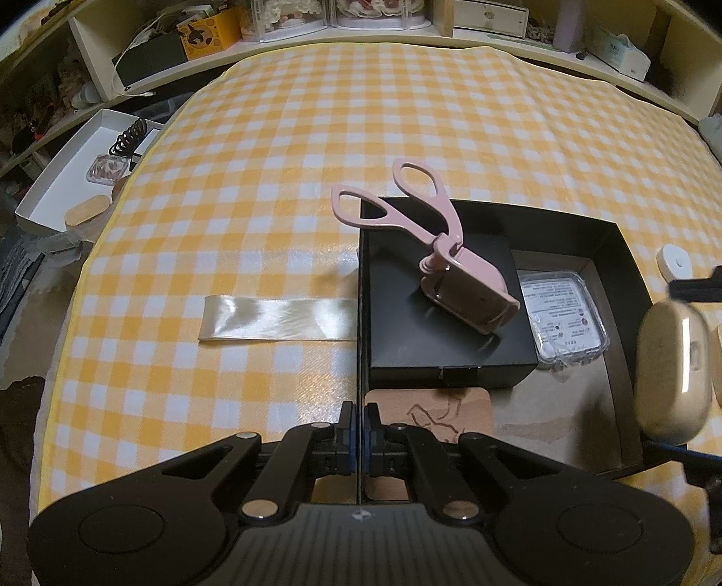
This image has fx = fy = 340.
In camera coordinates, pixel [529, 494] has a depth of 5.4 centimetres.
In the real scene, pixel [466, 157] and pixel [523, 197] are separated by 7.1 centimetres, point to point.
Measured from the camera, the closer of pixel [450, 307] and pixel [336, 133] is pixel [450, 307].
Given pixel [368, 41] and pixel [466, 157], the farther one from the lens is pixel [368, 41].
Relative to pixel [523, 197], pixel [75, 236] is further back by 6.4 centimetres.
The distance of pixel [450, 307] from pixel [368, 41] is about 53.9 centimetres.
